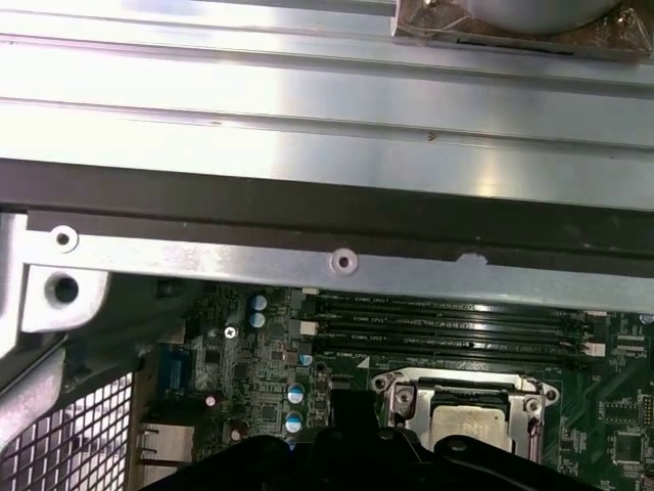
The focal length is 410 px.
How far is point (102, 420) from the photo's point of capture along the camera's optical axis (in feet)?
0.513

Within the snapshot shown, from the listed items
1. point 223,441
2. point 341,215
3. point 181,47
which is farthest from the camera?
point 181,47

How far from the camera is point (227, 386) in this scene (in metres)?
0.216

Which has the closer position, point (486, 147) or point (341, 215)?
point (341, 215)

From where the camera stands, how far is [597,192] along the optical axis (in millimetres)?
251

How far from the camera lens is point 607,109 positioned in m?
0.253

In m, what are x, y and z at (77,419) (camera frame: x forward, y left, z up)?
(0.139, 0.086, -0.059)

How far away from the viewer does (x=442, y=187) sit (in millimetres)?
251

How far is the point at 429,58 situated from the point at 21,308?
0.252 metres

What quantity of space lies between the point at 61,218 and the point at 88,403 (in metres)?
0.104

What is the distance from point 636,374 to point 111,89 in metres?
0.346

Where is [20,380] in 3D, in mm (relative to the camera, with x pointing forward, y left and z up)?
(85, 65, -28)

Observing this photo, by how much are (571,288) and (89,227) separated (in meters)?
0.087

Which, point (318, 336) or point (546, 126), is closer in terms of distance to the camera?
point (318, 336)

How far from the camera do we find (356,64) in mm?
252

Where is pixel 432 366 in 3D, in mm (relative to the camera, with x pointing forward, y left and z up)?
(218, -58, -63)

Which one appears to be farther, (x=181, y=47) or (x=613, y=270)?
(x=181, y=47)

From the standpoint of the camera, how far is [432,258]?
72 mm

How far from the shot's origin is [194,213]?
71mm

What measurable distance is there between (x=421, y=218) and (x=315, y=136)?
19.3cm

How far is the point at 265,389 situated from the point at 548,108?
9.47 inches

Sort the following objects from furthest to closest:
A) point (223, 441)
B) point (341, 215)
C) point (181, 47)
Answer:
point (181, 47)
point (223, 441)
point (341, 215)

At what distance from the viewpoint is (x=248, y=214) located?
0.234 feet
